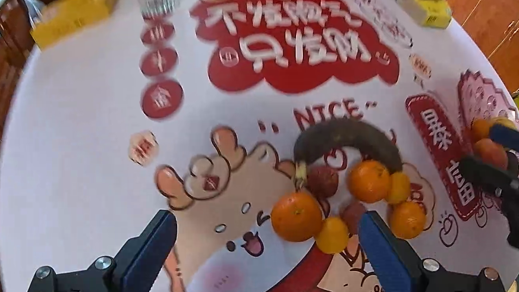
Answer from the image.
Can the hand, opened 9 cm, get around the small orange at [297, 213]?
Yes.
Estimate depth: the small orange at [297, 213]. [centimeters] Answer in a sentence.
The small orange at [297, 213] is at a depth of 19.9 cm.
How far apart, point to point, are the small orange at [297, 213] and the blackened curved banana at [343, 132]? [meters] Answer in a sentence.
From the small orange at [297, 213] to the blackened curved banana at [343, 132] it is 0.105 m.
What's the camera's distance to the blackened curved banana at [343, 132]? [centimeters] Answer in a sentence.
Relative to the camera, the blackened curved banana at [343, 132] sits at a depth of 24.9 cm.
